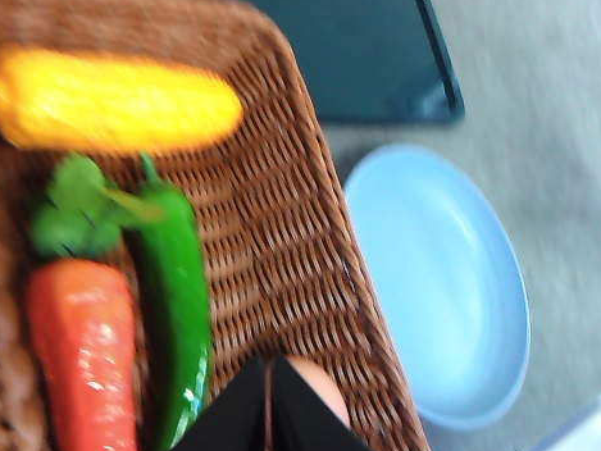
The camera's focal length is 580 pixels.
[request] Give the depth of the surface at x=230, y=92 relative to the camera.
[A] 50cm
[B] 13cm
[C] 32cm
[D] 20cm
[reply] C
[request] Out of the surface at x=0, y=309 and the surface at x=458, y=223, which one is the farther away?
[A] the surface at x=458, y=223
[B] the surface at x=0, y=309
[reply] A
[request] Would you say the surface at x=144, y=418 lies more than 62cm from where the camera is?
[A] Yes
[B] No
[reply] B
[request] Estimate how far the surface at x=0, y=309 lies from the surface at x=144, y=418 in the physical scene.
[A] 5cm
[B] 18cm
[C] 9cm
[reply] C
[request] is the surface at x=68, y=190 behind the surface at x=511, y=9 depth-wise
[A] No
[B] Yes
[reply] A
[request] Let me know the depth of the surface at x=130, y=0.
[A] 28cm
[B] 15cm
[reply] A
